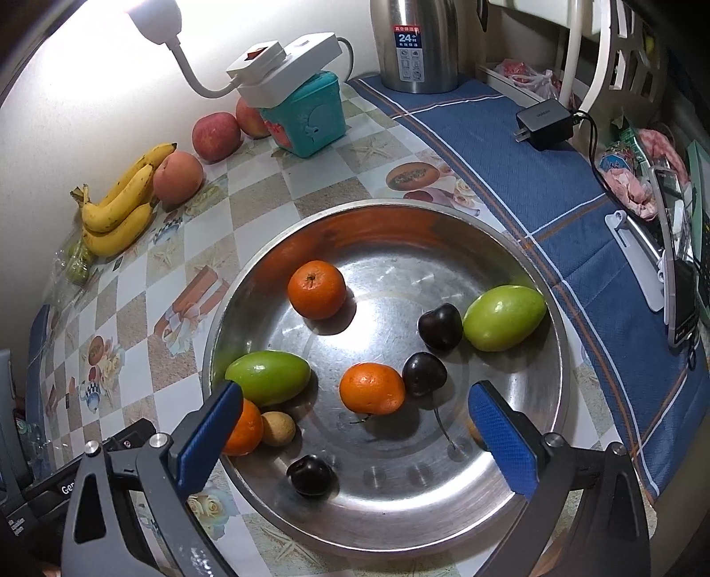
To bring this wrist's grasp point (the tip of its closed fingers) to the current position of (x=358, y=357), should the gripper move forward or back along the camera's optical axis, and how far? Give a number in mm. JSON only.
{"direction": "forward", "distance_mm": 52}

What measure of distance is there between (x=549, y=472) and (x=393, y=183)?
9.60 inches

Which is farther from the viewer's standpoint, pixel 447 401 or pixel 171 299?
pixel 171 299

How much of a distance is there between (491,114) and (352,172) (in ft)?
0.736

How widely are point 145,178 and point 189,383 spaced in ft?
0.939

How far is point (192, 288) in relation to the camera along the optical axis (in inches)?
9.15

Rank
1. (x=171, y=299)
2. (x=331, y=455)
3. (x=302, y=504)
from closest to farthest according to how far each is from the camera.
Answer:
(x=302, y=504) → (x=331, y=455) → (x=171, y=299)

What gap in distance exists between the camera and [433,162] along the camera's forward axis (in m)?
0.236

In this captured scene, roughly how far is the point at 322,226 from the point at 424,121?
214 mm

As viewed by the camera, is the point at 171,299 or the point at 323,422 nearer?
the point at 323,422

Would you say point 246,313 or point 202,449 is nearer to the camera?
point 202,449

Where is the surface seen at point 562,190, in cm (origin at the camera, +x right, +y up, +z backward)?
(21.6, 11.9, -20.2)

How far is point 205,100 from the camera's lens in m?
0.287

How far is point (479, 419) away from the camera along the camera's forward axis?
94mm

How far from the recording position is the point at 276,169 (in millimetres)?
276

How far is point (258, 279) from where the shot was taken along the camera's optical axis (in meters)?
0.190

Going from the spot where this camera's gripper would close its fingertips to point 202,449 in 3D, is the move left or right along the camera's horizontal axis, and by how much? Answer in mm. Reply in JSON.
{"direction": "left", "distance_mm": 50}

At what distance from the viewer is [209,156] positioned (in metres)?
0.301

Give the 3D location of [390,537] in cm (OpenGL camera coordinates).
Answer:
(2.1, -13.4, -11.4)

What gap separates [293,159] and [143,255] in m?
0.229

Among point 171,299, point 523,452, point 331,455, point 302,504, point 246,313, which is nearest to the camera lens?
point 523,452

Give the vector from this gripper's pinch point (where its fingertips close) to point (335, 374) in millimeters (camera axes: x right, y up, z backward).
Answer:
(-13, -10, -50)

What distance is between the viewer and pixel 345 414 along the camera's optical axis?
0.552 ft

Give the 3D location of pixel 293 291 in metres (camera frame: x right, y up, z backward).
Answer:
(-0.040, 0.009, -0.176)

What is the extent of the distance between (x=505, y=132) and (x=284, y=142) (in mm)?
270

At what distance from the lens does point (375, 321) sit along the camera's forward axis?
18.9 cm

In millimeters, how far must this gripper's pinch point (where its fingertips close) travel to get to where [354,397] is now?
19
